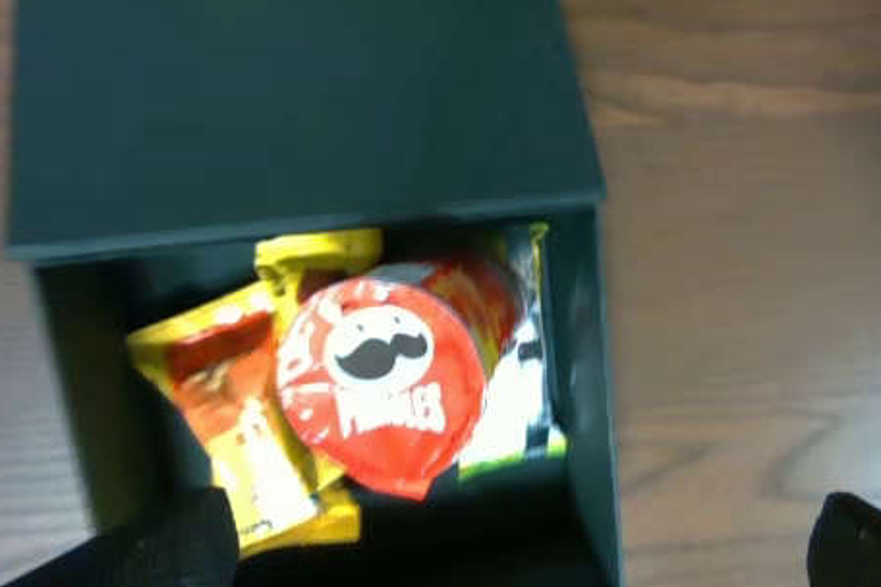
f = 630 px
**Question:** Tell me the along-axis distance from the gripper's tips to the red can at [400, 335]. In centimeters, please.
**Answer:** About 10.3 centimeters

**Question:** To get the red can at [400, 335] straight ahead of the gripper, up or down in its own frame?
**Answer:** Down

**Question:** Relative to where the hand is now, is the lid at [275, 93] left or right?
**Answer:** Left

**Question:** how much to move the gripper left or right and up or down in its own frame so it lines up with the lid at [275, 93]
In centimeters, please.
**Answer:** Left: 8.7 centimeters, then up: 4.0 centimeters

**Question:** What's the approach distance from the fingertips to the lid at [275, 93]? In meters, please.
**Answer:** About 0.164 meters

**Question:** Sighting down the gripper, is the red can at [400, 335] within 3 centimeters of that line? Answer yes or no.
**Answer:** No

